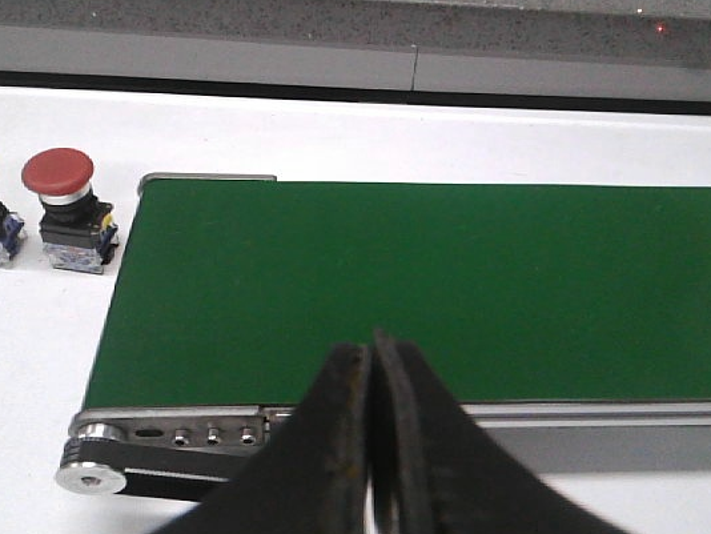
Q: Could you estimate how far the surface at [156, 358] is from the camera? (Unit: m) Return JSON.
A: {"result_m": 0.307}
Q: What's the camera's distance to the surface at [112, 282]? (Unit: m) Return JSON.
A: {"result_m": 0.424}
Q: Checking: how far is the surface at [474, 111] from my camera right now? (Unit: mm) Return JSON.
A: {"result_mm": 571}
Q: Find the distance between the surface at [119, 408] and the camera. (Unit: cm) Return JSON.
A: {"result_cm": 28.8}
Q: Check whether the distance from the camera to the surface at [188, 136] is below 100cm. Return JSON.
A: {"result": true}
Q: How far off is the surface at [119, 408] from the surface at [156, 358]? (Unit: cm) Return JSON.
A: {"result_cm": 2.8}
